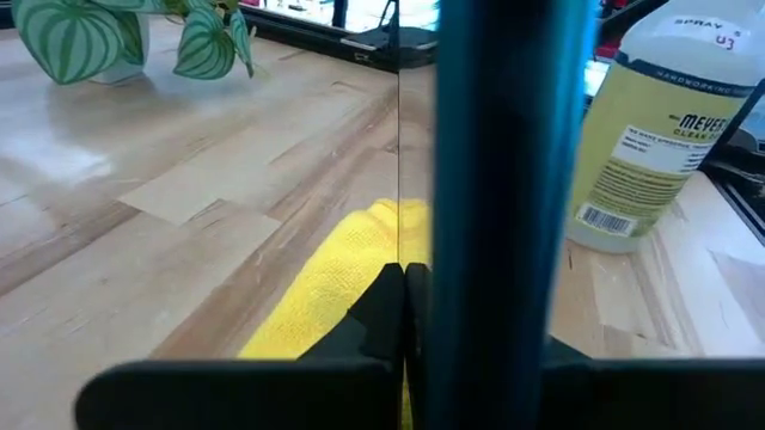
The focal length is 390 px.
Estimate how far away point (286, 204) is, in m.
0.242
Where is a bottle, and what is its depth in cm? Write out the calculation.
Position in the image: (684, 77)
Edge pixels: (606, 75), (709, 149)
Size in pixels = √((709 − 606)² + (149 − 75)²) = 127 px
Real size ≈ 6.9 cm
Depth = focal length × real size ÷ size in pixels = 390 × 6.9 ÷ 127 = 21.2 cm
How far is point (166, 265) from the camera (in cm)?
18.6
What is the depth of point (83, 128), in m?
0.271
